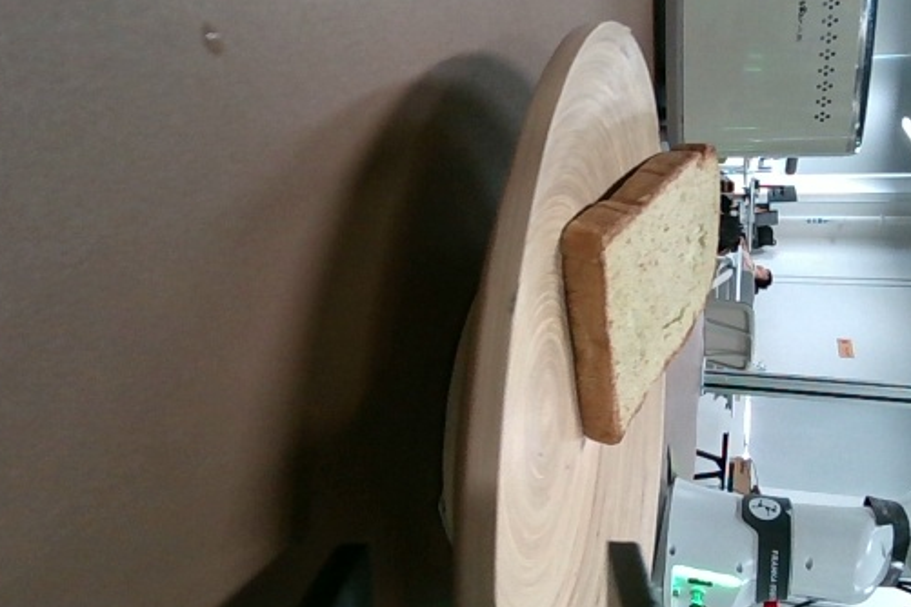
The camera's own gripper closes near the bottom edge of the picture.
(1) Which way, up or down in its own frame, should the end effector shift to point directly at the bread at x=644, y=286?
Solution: up
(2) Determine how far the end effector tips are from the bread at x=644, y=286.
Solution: 10.8 centimetres
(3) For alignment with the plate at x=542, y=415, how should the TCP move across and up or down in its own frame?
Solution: 1.3 centimetres to the right, 3.1 centimetres up
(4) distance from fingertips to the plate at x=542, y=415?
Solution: 4.7 centimetres
